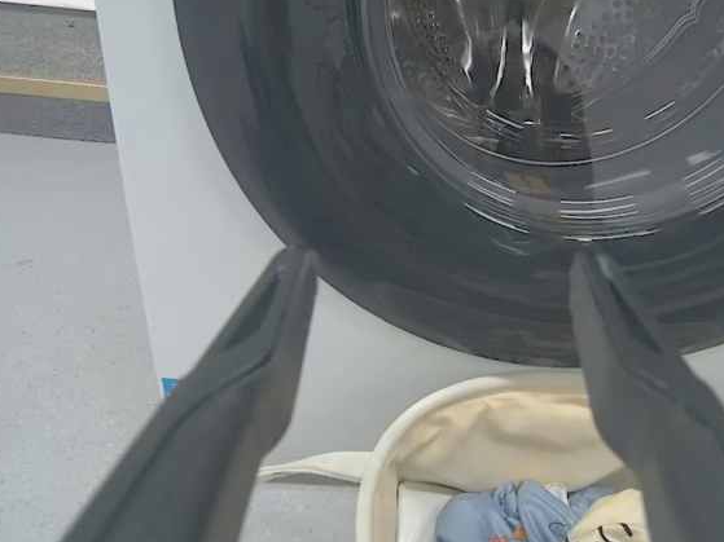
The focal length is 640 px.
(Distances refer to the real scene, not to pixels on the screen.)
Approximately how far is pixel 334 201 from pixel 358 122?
2.04 inches

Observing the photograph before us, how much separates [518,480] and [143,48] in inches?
16.23

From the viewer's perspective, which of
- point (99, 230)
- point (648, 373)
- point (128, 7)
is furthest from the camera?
point (99, 230)

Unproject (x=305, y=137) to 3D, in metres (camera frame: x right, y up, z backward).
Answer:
(-0.034, 0.080, -0.387)

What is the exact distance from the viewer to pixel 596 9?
0.377m

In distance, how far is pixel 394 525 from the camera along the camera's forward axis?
1.535ft

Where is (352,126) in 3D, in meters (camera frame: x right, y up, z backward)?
(-0.006, 0.090, -0.395)

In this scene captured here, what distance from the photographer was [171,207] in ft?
1.480

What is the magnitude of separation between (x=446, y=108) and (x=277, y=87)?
0.116 meters

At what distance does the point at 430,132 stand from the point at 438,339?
146 mm

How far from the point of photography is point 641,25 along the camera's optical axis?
0.377 metres

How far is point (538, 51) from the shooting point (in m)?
0.399

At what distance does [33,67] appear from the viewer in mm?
1164

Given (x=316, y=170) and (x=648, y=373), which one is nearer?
(x=648, y=373)

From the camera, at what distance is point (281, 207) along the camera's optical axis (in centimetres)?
40.7

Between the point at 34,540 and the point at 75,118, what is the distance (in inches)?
31.68

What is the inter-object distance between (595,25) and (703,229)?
0.512 ft

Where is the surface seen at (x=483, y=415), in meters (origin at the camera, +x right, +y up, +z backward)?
(0.092, -0.109, -0.486)

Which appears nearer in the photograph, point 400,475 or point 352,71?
point 352,71

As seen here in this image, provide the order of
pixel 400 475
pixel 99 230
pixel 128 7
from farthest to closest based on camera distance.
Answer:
pixel 99 230 > pixel 400 475 > pixel 128 7

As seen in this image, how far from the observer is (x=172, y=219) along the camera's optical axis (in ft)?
1.497

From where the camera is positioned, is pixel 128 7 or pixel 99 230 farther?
pixel 99 230

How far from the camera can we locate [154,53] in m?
0.389
